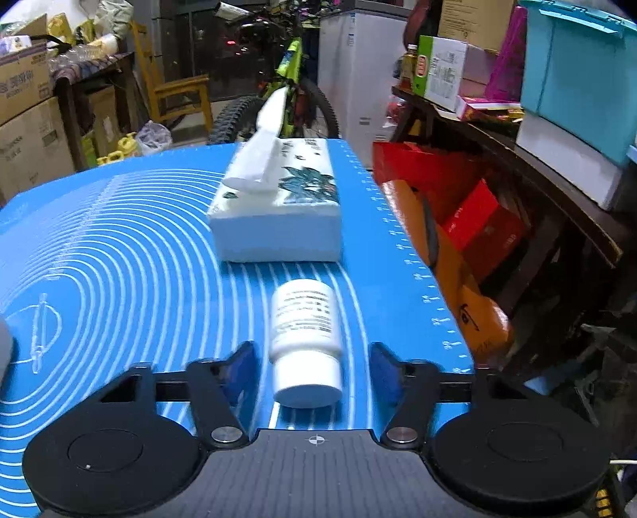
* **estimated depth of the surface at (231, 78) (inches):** 93.4
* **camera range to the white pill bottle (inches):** 5.3
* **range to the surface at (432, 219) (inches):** 20.5
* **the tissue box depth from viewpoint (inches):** 7.4
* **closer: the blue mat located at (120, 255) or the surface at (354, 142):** blue mat located at (120, 255)
